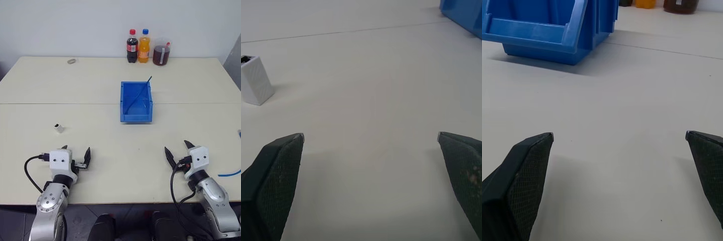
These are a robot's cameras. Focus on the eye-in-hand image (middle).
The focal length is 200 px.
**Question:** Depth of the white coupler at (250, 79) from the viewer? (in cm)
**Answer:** 14.5 cm

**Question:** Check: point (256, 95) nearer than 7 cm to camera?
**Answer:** no

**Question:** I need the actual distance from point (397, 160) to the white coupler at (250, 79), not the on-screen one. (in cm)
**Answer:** 12.1 cm

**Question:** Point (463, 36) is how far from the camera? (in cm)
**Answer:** 25.0 cm

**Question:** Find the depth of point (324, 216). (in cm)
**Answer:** 9.1 cm

